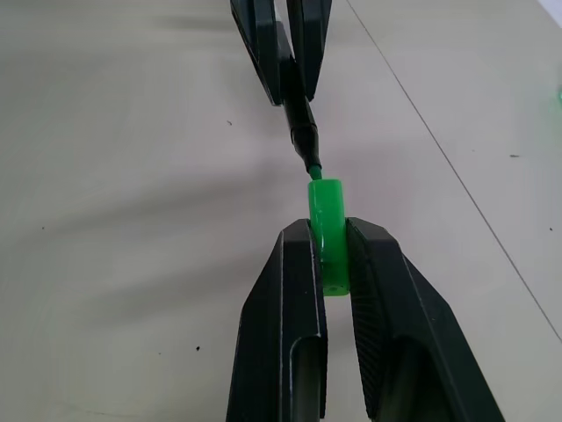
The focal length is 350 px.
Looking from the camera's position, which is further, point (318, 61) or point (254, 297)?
point (318, 61)

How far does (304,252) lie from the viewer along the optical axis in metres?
0.075

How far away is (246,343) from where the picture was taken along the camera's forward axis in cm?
6.1

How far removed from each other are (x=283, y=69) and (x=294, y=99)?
17 millimetres

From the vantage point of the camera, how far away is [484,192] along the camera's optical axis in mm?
256

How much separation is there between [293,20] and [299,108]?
0.034m

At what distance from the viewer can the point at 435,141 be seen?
25.9 cm

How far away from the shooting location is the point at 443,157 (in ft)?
0.849

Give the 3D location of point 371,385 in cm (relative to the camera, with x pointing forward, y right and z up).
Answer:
(6.9, 1.9, -3.5)

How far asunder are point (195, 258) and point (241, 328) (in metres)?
0.115

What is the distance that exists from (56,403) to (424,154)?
0.834 ft

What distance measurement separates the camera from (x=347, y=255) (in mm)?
91

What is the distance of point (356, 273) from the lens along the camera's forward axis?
0.265 ft

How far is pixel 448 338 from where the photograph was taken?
6.1 cm

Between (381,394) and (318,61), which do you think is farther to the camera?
(318,61)

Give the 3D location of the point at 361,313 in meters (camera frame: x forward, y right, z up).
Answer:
(0.075, 0.018, -0.022)

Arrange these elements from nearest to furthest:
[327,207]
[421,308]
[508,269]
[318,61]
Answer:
[421,308], [327,207], [318,61], [508,269]
